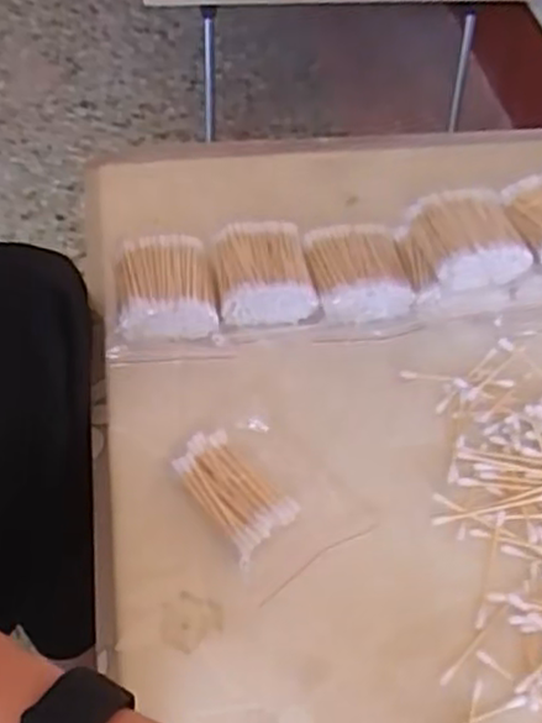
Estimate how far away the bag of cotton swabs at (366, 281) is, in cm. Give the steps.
Edge pixels: (310, 274), (409, 274)
True size: about 6.4 cm
Size in the image = 409 - 310 = 99 px
Focal length: about 800 px
Distance = focal length * true size / size in the image = 800 * 6.4 / 99 = 51.7 cm
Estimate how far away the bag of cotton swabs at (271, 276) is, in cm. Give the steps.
Edge pixels: (214, 275), (311, 276)
True size: about 6.3 cm
Size in the image = sqrt((311 - 214)^2 + (276 - 275)^2) = 97 px
Distance = focal length * true size / size in the image = 800 * 6.3 / 97 = 52.0 cm
